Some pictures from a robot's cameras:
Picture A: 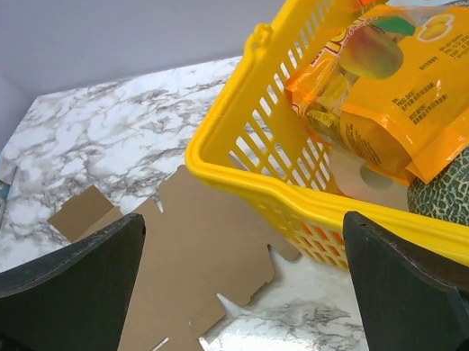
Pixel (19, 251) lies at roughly 0.651m from the camera.
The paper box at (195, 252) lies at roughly 0.507m from the camera.
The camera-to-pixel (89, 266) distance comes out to 0.104m.
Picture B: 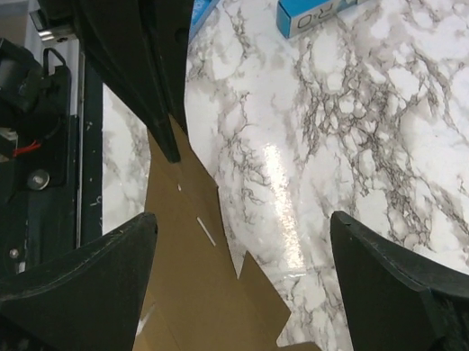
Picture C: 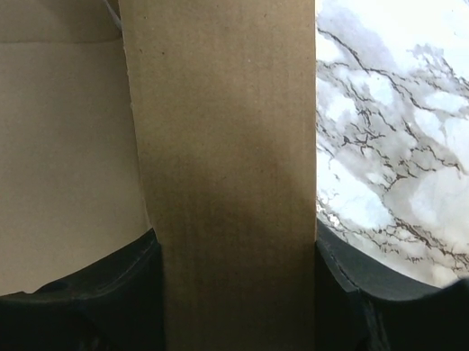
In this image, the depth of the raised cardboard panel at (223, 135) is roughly 0.099m.
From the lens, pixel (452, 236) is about 0.219m away.
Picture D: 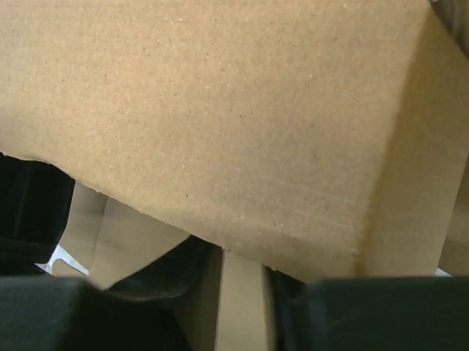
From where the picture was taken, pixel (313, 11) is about 0.058m away.
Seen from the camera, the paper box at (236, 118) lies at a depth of 0.066m.
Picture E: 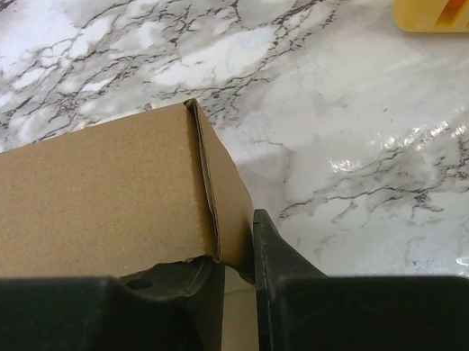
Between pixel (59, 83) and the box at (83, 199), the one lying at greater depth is pixel (59, 83).
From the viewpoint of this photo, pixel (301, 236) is 0.185m away.
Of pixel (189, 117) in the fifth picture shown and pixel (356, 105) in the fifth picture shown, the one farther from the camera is pixel (356, 105) in the fifth picture shown.
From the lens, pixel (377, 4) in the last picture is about 0.187m away.
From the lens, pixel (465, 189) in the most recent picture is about 0.169m away.
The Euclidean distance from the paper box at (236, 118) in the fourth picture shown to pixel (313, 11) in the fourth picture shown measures 0.023m.
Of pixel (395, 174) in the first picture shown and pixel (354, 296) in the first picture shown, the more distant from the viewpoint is pixel (354, 296) in the first picture shown.
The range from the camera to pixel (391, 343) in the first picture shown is 0.094m.
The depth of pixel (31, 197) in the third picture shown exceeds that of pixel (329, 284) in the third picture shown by 0.110m.
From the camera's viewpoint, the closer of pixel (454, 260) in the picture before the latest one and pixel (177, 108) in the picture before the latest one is pixel (177, 108) in the picture before the latest one.
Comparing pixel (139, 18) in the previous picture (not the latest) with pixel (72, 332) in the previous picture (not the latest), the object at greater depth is pixel (139, 18) in the previous picture (not the latest).
